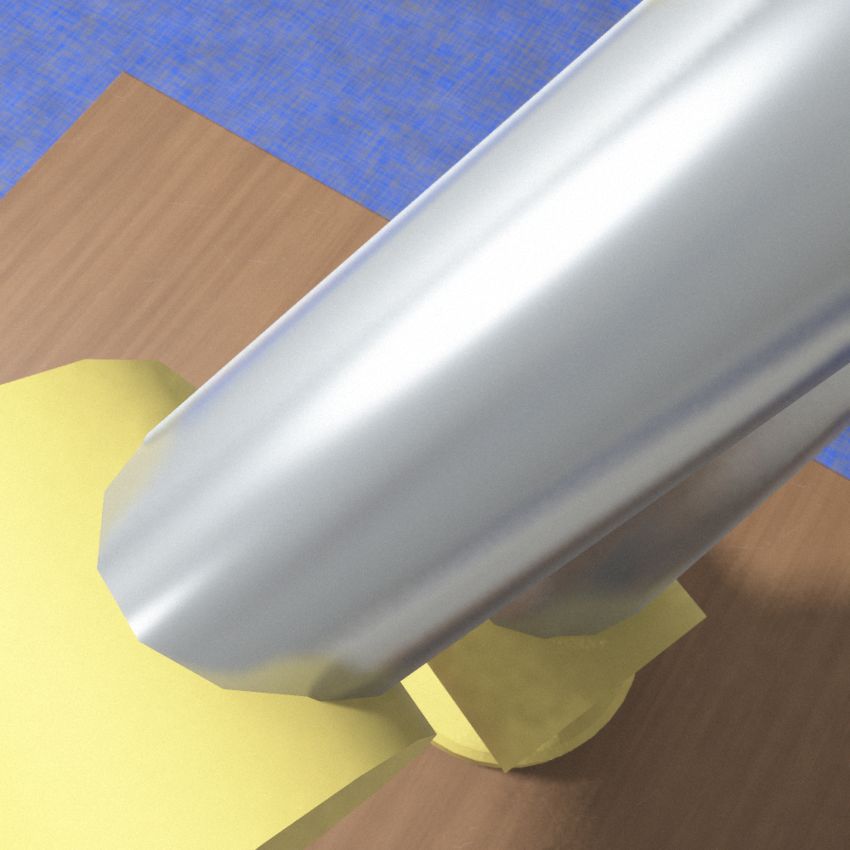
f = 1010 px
Give me the range from the camera to point (x=498, y=697). (in centimetres) Return JSON.
Answer: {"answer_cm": 35}
Going by depth from the camera, is point (x=431, y=688) the nearer one relative to point (x=654, y=472)? Return JSON.
Answer: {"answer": false}
Can you tell me whether point (x=140, y=303) or point (x=629, y=186) is closer to the camera? Return JSON.
Answer: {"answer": "point (x=629, y=186)"}
Which of point (x=679, y=607) and point (x=240, y=566) is at the greater distance from the camera? Return JSON.
Answer: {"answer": "point (x=679, y=607)"}
I'm wondering how far point (x=240, y=566) is from point (x=654, y=472). (in centimetres) Return JSON.
Answer: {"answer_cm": 7}
